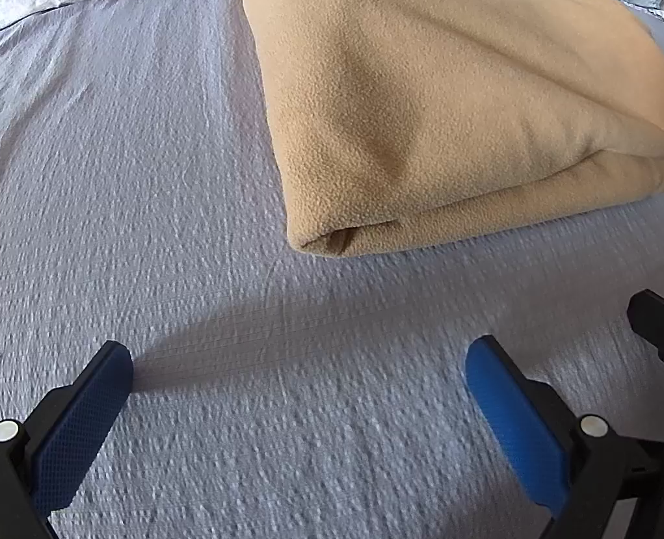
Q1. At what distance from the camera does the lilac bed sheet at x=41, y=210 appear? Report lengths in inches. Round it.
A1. 6 in

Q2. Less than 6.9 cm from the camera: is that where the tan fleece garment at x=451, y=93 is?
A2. no

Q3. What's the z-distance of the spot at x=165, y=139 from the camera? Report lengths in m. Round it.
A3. 0.16 m

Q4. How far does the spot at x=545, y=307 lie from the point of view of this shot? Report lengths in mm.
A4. 133 mm

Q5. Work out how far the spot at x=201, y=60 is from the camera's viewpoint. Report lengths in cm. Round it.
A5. 19 cm

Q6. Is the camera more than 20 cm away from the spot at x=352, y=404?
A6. no

